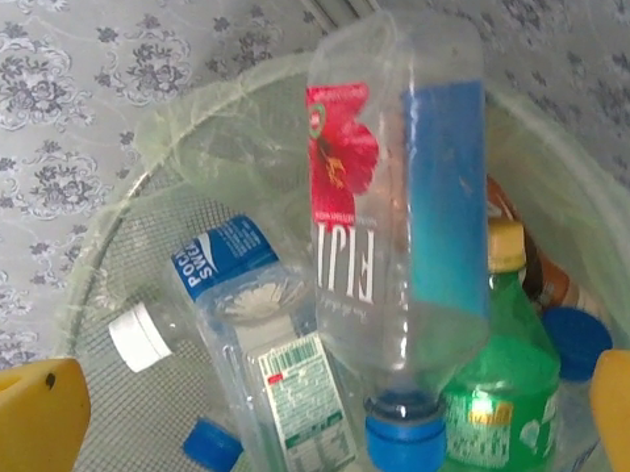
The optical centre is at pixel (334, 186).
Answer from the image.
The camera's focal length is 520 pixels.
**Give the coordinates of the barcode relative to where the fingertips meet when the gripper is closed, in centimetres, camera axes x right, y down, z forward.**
-1.3, 3.0, 11.1

